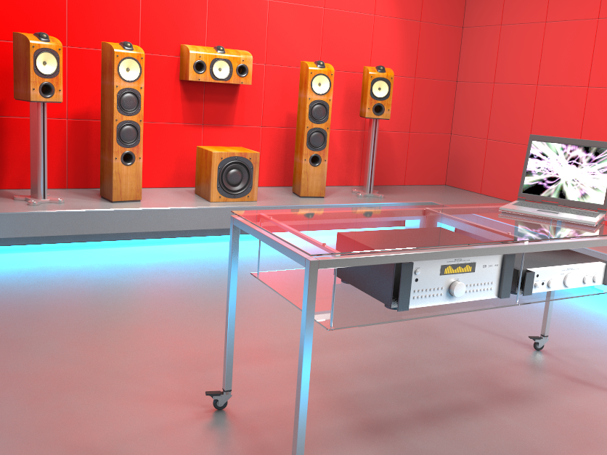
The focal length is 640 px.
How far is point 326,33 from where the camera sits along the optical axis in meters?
5.35

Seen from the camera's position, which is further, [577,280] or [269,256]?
[269,256]

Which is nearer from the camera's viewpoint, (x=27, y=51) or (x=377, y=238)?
(x=377, y=238)

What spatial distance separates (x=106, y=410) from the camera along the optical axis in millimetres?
2166

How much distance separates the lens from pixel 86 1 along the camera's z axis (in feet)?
14.6

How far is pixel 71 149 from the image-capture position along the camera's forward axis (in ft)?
15.2

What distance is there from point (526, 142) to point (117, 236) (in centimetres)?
337

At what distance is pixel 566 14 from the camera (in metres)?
4.93

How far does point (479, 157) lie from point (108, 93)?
3331 mm

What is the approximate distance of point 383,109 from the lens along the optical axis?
16.7 ft

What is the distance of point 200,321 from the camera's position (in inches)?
118

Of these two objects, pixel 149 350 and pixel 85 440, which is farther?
pixel 149 350

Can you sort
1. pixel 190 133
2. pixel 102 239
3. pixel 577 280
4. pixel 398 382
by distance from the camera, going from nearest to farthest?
pixel 577 280 → pixel 398 382 → pixel 102 239 → pixel 190 133

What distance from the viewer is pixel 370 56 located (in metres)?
5.59

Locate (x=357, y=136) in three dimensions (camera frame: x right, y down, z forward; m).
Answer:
(0.48, -0.82, 5.71)

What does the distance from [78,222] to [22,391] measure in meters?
1.89

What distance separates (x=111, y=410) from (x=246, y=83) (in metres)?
3.21

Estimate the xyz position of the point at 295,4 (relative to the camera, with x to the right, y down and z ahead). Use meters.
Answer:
(-0.06, -1.80, 5.16)

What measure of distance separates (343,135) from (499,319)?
275 cm

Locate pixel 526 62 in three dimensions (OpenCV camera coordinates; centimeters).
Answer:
(186, -138, 532)

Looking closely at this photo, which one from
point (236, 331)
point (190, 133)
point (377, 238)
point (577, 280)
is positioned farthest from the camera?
point (190, 133)

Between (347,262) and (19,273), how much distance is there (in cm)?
247

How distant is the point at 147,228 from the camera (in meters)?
4.21
